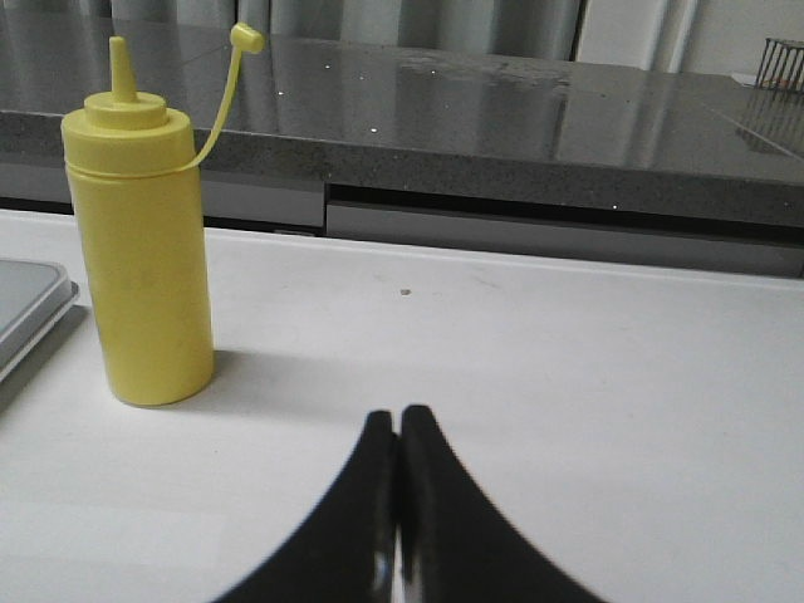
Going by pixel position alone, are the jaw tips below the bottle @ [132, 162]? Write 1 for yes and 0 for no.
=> 1
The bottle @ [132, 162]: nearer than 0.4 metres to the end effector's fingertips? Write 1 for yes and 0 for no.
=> 1
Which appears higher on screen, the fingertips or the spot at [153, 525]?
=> the fingertips
